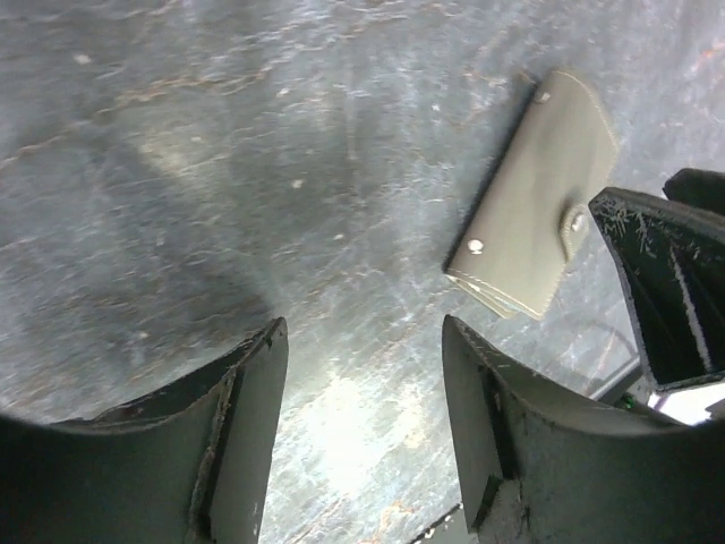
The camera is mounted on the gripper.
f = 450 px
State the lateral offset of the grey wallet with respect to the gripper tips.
Right by 76 millimeters.
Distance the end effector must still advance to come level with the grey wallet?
67 millimeters.
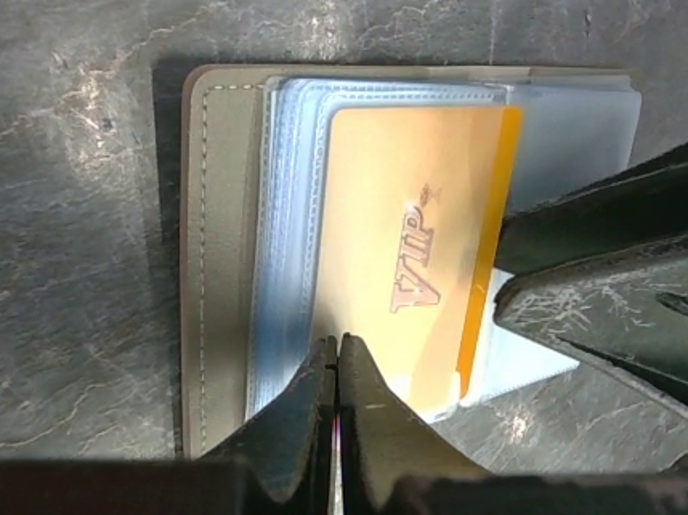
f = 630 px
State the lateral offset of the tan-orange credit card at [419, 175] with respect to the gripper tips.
Right by 19 millimeters.
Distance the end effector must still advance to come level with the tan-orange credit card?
29 millimeters.
